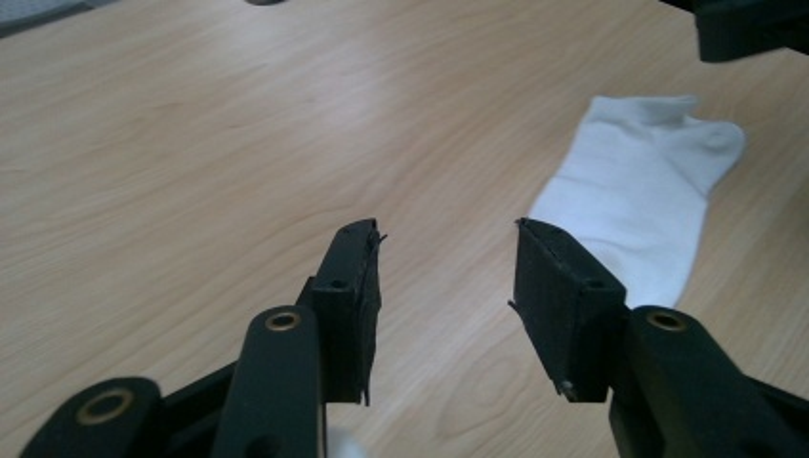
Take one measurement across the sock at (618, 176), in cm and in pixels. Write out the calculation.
True size ≈ 8.1 cm
Endpoints: (571, 149), (701, 225)
Size in the image = √((701 − 571)² + (225 − 149)²) = 151 px
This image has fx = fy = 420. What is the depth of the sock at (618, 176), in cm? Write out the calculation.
Distance from the camera = focal length × true size ÷ size in the image = 420 × 8.1 ÷ 151 = 22.5 cm
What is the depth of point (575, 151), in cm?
25.3
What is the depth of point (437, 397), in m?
0.174
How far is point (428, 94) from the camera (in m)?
0.293
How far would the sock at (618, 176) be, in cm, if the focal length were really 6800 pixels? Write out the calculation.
Distance from the camera = focal length × true size ÷ size in the image = 6800 × 8.1 ÷ 151 = 364.8 cm
